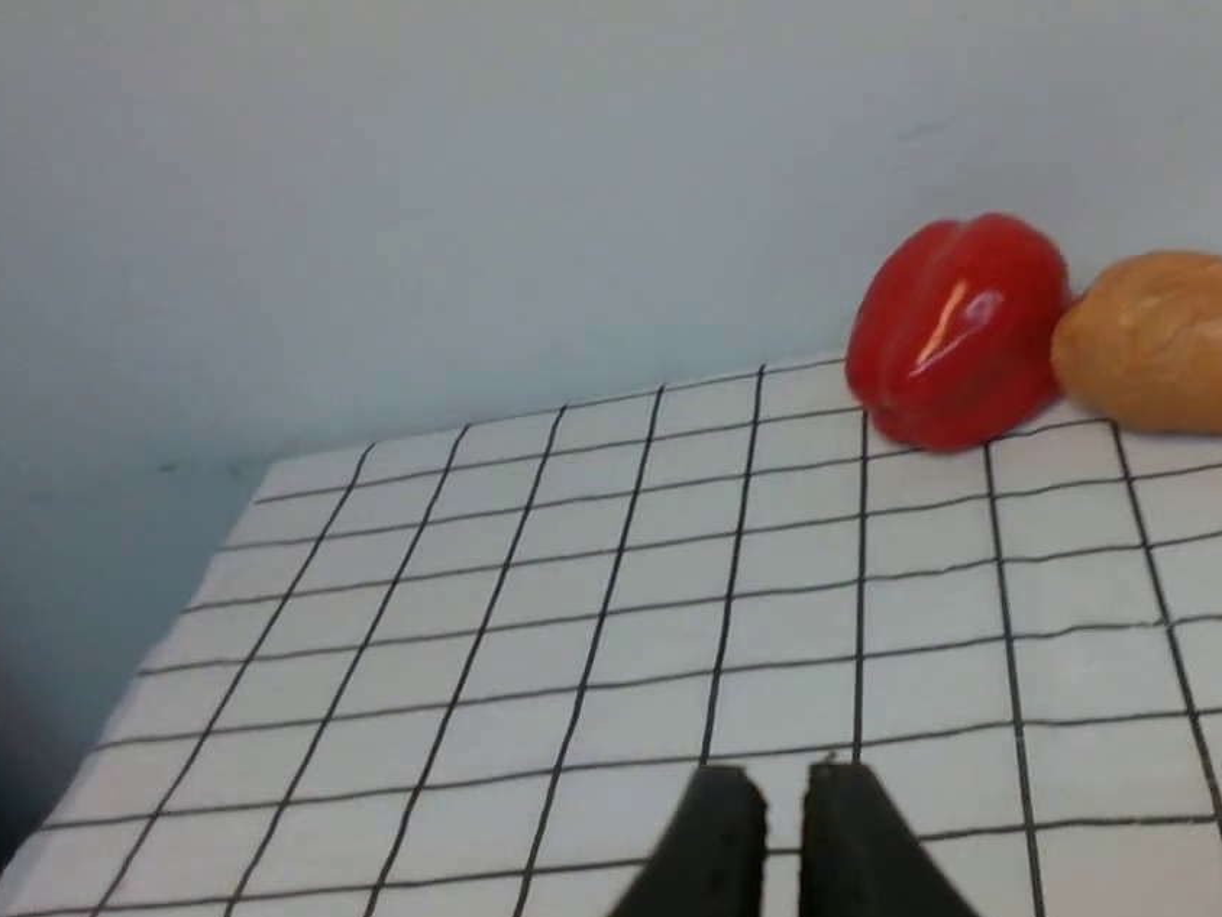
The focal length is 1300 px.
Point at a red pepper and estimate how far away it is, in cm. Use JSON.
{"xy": [950, 374], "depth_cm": 46.9}
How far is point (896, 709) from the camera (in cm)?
37.9
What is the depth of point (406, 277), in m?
0.576
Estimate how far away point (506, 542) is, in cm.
50.3
